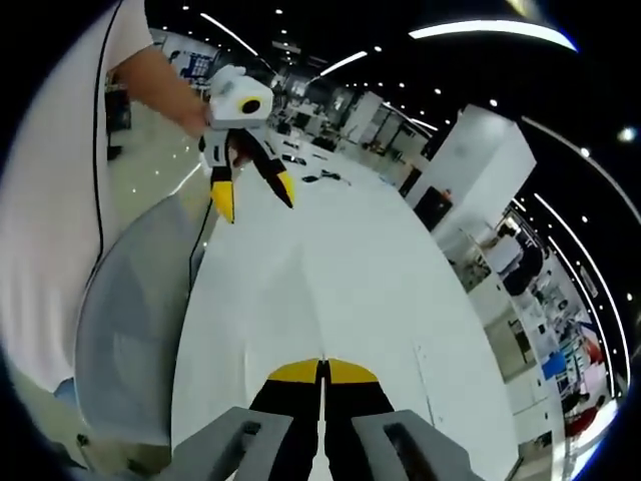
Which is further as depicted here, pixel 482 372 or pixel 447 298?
pixel 447 298

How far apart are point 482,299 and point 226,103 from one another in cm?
265.0

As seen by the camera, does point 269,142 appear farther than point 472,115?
No

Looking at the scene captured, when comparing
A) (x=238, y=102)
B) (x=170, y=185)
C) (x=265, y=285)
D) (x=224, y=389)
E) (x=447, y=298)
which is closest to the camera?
(x=238, y=102)

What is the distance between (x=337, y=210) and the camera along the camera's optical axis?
0.890 m

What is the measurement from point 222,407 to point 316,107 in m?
6.360

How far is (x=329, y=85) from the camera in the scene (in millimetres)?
4441

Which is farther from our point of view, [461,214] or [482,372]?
[461,214]

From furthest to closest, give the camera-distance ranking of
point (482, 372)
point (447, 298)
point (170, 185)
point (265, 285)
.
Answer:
1. point (170, 185)
2. point (447, 298)
3. point (482, 372)
4. point (265, 285)

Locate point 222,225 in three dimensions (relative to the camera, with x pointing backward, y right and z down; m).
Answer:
(-0.535, -0.270, -0.091)

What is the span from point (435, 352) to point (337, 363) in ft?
2.027

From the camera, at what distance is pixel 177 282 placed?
0.362 metres

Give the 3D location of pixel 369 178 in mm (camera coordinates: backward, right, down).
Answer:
(-1549, 376, -627)

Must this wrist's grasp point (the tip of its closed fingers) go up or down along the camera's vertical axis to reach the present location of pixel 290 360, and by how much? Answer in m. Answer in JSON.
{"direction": "down", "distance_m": 0.141}

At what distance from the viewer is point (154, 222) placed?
30.4 centimetres

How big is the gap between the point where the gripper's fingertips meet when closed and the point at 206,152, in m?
0.250

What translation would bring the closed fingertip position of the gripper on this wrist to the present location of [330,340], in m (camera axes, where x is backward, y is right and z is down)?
(-0.318, 0.009, 0.124)

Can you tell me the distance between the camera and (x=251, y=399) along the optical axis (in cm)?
29.0

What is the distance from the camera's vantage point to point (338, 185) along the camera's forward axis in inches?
43.69

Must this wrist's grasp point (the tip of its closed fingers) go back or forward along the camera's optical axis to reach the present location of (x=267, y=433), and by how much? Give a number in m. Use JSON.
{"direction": "back", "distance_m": 0.082}

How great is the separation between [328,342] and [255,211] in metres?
0.448

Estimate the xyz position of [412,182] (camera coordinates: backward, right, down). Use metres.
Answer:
(-3.505, 1.692, -1.415)

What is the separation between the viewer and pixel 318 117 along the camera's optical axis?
4499 mm

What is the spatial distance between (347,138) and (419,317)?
242.21 inches

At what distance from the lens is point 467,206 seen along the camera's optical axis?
7.643ft

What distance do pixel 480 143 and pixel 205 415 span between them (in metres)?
3.627

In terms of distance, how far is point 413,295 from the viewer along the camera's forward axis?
0.707 metres
